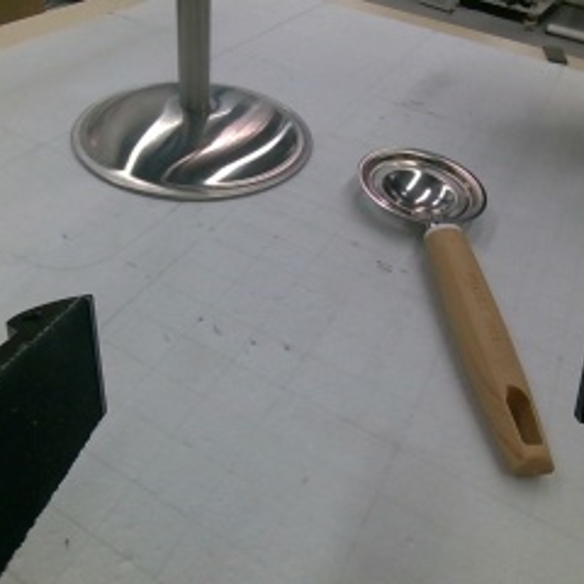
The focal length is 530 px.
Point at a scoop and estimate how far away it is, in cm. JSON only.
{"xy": [417, 186], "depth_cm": 30.9}
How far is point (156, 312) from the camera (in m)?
0.227
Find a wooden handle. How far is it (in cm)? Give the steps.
Pixel: (485, 346)
Edge pixels: (463, 360), (509, 343)
Apparent size = √((509 - 463)² + (360 - 343)²) = 49 px
Real size ≈ 1.9 cm
Depth = focal length × real size / apparent size = 530 × 1.9 / 49 = 20.6 cm
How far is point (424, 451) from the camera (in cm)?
19.2
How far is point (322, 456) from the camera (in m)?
0.187
